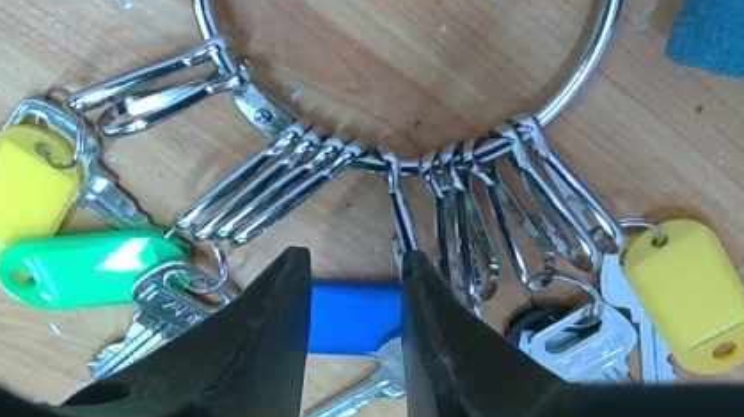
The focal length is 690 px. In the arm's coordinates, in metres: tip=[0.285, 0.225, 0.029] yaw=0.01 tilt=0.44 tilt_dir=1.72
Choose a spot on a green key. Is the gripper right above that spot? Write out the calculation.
Green key: at (75, 270)
Going straight down, the gripper lands at: (360, 232)
Error right in the image ≈ -0.068 m
Error up in the image ≈ -0.011 m
Image right, in the arm's axes = (cos(yaw), sin(yaw)) = (cos(0.01), sin(0.01)) = (1.000, 0.010)
Image up, in the arm's axes = (-sin(yaw), cos(yaw)) = (-0.010, 1.000)
Move = error right × image right + error up × image up = -0.068 × (1.000, 0.010) + (-0.011) × (-0.010, 1.000) = (-0.068, -0.012) m
Target = tip + move = (0.285, 0.225) + (-0.068, -0.012) = (0.217, 0.213) m
Distance to move = √((-0.068)² + (-0.012)²) = 0.069 m
Lined up (within 0.02 m)? 0.069 ≥ 0.02, so no
